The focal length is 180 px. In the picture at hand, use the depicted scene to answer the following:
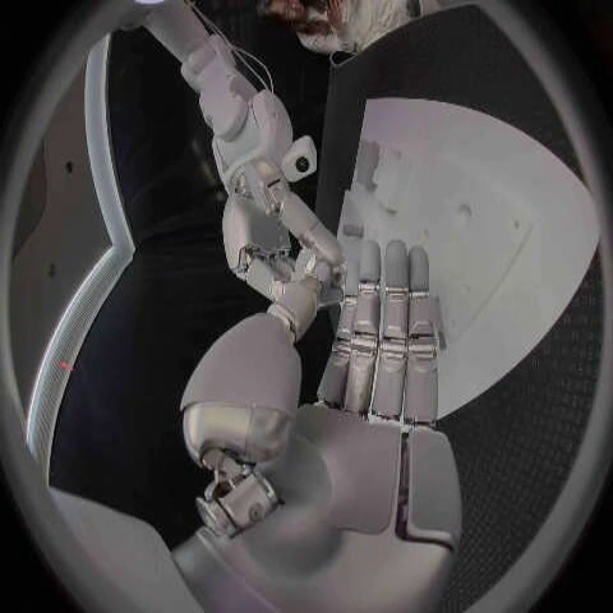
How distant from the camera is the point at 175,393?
70.1cm

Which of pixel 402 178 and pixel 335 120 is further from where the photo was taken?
pixel 335 120

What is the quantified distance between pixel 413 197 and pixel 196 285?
4.769ft

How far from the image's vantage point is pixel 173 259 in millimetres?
1400

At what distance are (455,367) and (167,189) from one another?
1.899m

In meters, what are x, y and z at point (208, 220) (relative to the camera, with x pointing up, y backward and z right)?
(0.644, -1.391, -0.929)

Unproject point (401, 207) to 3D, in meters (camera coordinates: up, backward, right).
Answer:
(0.108, -0.202, 0.127)

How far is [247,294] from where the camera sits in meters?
1.185

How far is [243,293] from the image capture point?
1193 millimetres

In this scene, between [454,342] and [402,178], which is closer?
[454,342]

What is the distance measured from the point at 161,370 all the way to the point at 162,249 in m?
1.334

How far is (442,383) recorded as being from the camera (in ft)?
0.479

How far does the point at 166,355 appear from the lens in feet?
2.756

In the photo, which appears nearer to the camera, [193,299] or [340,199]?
[340,199]

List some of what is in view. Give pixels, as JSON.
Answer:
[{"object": "task board", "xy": [510, 229]}]

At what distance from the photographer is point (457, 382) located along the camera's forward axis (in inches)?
5.01

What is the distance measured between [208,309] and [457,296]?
1.265 m

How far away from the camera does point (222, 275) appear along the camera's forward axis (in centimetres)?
129.3
